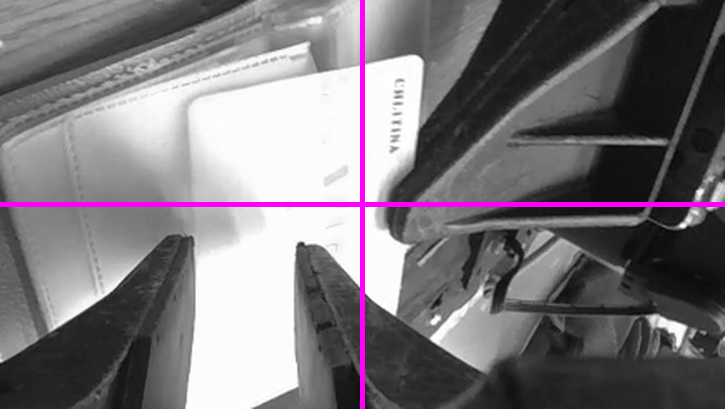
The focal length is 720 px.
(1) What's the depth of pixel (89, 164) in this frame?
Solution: 5.0 in.
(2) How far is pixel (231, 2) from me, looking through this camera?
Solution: 6.0 in.
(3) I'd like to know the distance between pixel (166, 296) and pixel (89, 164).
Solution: 1.4 in.
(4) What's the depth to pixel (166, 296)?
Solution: 4.2 in.
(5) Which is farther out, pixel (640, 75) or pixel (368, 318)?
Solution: Pixel (640, 75).
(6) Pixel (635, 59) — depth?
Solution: 7.7 in.
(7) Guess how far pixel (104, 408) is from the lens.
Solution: 2.5 in.
